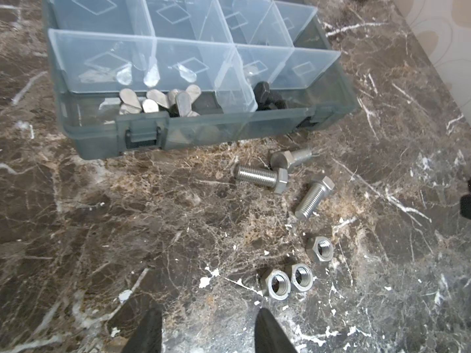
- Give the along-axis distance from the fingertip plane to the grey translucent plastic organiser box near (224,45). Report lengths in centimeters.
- 16.9 cm more.
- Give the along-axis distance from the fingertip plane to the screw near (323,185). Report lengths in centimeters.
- 15.5 cm more.
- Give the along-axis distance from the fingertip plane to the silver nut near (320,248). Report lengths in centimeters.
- 12.4 cm more.
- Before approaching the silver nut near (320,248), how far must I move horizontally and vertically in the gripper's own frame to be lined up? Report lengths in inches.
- It's 4.7 in right and 2.6 in down.
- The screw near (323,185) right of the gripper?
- Yes
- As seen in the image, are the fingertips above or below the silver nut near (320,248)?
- In the image, the fingertips are below the silver nut near (320,248).
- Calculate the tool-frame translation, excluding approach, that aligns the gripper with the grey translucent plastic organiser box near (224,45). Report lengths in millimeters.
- It's 15 mm right and 111 mm up.
